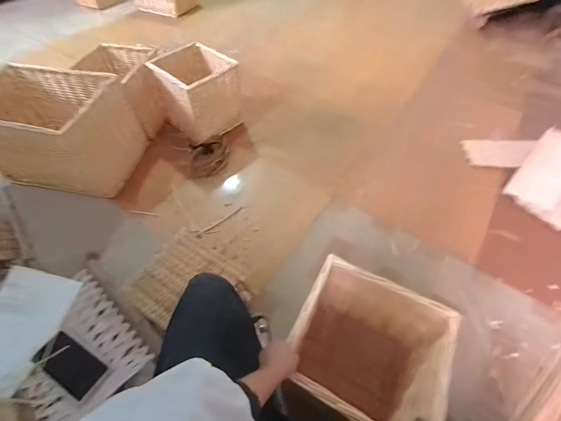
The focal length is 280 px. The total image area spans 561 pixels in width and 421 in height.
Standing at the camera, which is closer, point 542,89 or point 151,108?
point 151,108

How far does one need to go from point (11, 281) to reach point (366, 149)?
121.5 centimetres

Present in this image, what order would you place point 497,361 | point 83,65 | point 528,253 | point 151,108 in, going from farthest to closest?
point 151,108
point 83,65
point 528,253
point 497,361

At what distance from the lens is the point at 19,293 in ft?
2.10

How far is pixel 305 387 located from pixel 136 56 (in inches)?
60.67

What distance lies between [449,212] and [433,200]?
7.2 cm

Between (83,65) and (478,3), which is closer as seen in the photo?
(83,65)

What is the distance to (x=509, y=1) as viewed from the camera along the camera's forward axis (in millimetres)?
1757

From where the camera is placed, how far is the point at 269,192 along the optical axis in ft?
4.01

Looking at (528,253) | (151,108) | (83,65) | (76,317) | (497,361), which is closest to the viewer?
(76,317)

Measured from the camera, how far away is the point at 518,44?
5.737ft

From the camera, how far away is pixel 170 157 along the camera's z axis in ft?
4.21

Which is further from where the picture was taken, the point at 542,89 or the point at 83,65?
the point at 542,89

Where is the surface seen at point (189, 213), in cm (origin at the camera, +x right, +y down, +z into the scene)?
(-37.2, 1.1, 113.1)

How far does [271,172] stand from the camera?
1247mm

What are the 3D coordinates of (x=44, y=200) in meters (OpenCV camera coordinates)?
(-1.154, -0.047, 1.357)

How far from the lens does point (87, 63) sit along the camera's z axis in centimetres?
130.1

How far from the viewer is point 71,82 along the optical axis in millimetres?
1143

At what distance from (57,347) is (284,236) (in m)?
0.79

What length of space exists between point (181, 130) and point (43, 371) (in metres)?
1.07

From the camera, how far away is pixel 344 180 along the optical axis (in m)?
1.23

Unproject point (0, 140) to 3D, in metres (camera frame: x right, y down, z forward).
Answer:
(-1.017, -0.254, 1.012)

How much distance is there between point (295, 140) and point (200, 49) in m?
0.66
